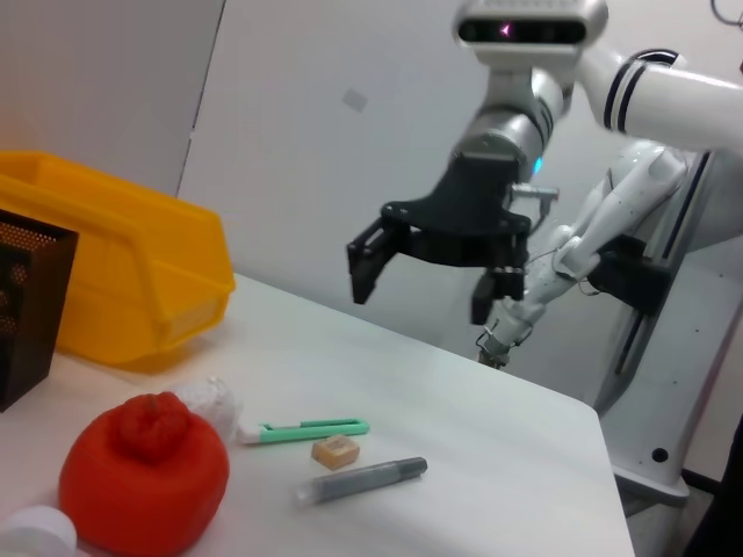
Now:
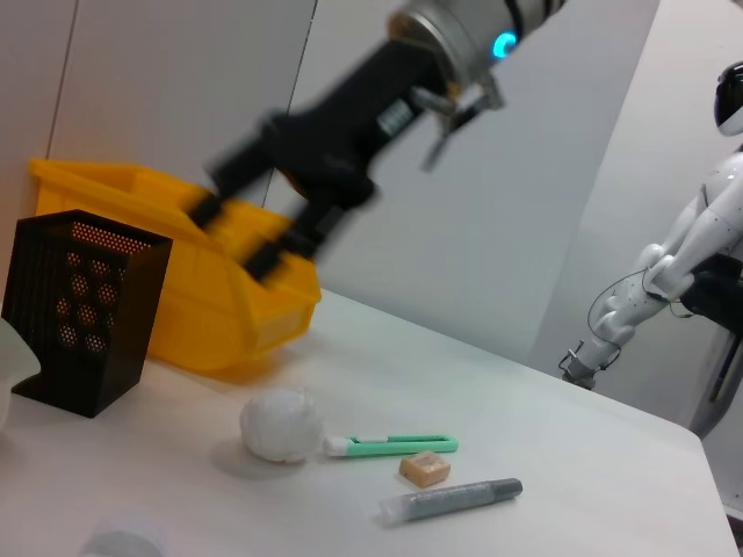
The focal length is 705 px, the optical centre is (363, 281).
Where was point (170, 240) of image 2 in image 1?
[75, 233]
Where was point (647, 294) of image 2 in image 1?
[556, 273]
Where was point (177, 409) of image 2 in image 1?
[87, 402]
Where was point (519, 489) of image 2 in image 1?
[424, 467]
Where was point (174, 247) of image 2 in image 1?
[81, 240]
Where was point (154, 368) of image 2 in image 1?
[65, 362]
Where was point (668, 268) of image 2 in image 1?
[575, 249]
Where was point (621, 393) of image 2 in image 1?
[535, 368]
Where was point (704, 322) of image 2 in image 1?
[610, 299]
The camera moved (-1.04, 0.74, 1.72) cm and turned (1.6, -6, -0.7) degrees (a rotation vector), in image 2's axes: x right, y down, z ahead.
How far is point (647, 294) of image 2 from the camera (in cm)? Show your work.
Same point in image 1: (556, 273)
Lens distortion: small
With the camera's turn undone = (556, 273) rotated by (-1.6, 6, 0.7) degrees = (638, 296)
Shift in x = 638 − 647 = -9 px, too small to triangulate
Estimated depth ≈ 194.2 cm
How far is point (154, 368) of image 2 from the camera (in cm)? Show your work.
Same point in image 1: (65, 362)
Lens distortion: small
With the camera's turn undone = (65, 362) rotated by (-1.6, 6, 0.7) degrees = (147, 376)
Shift in y = 376 − 368 = 8 px, too small to triangulate
Estimated depth ≈ 54.2 cm
